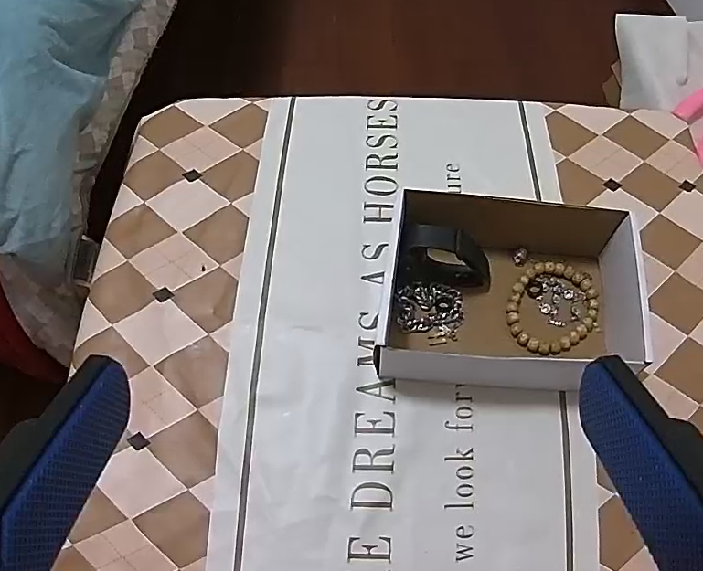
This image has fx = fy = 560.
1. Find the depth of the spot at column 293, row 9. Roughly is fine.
approx. 125 centimetres
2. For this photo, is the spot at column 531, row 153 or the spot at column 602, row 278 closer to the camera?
the spot at column 602, row 278
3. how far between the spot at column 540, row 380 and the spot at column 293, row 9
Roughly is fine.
approx. 119 centimetres
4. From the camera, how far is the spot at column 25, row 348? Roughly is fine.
approx. 57 centimetres
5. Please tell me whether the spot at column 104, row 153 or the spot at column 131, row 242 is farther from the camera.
the spot at column 104, row 153
